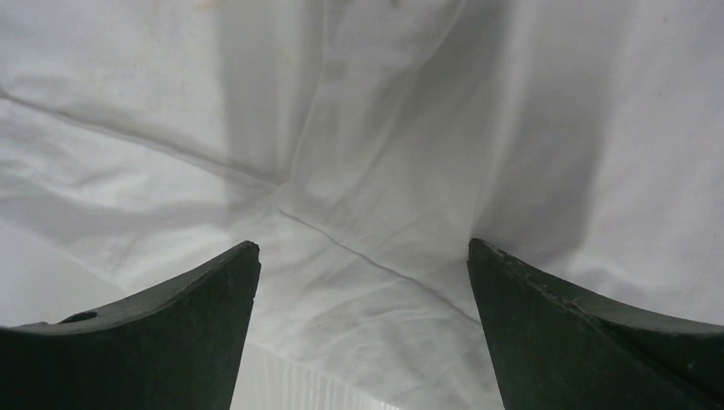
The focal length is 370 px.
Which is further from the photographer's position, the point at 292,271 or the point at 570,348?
the point at 292,271

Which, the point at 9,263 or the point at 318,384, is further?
the point at 9,263

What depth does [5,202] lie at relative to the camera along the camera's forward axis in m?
0.244

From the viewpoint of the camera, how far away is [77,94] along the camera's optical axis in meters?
0.193

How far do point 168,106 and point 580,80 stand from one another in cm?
17.6

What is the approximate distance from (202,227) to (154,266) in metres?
0.051

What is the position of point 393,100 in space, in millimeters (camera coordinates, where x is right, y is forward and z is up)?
(11, 142, 41)

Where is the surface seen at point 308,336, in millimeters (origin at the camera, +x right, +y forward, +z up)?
(-30, 195, -69)

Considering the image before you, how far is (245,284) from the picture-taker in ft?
0.431

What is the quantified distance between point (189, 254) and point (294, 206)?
7.6 cm

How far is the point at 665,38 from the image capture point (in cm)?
11.0

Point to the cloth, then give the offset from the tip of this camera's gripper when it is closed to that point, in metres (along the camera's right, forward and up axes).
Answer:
[367,171], offset (0.002, 0.005, 0.032)

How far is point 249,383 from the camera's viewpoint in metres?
0.222

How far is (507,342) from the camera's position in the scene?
0.111 metres

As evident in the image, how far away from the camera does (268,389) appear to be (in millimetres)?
218

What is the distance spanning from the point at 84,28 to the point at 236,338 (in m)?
0.172

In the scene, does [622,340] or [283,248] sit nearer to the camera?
[622,340]

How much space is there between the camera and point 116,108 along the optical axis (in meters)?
0.188
